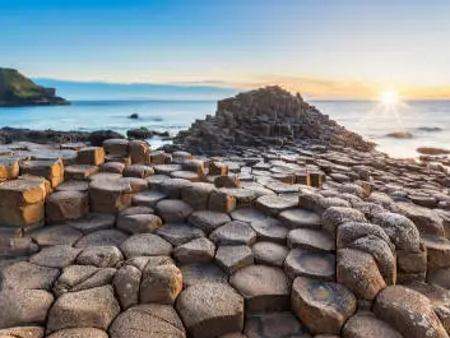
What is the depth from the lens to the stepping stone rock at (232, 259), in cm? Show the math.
Opposite edges: (214, 259), (253, 259)
Actual size parallel to the image plane ~ 39.1 cm
Apparent size = 253 - 214 = 39 px
Focal length ~ 340 px
Distance = focal length * actual size / apparent size = 340 * 39.1 / 39 = 340.9 cm
